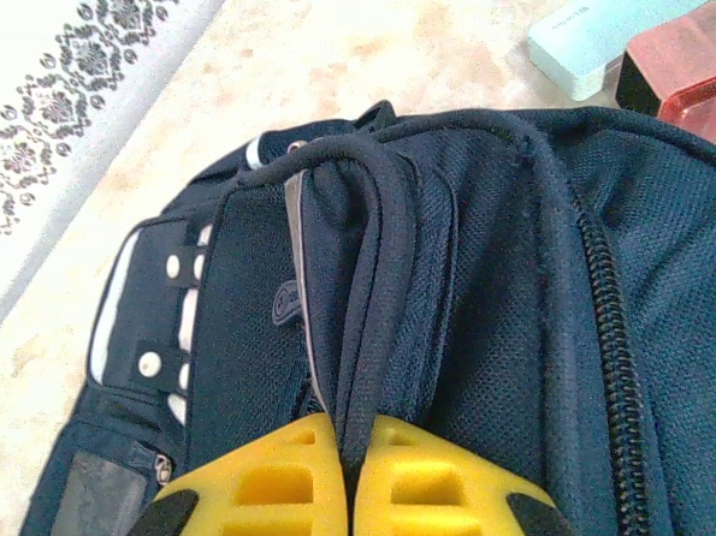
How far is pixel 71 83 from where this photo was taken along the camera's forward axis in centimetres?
44.9

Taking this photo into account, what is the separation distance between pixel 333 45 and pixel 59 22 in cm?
25.2

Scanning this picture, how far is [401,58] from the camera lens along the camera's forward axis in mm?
413

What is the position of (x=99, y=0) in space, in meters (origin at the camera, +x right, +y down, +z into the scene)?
(-0.248, -0.257, 0.444)

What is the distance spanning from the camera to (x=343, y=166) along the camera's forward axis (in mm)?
112

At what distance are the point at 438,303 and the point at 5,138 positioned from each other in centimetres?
48.0

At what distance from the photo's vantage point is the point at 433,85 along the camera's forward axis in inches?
15.34

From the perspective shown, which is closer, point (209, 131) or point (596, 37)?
point (596, 37)

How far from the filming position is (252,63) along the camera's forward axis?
0.480m

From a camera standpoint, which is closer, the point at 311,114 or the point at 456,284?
the point at 456,284

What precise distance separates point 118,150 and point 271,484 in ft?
1.729

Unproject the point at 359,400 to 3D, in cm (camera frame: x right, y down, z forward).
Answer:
(0.0, 2.2, 7.9)

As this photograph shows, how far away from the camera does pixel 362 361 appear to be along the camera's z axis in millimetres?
82

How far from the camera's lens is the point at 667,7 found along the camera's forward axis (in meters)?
0.315

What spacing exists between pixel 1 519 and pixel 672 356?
48.2 cm

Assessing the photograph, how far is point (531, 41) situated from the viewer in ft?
1.140

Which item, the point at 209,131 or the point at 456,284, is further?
the point at 209,131
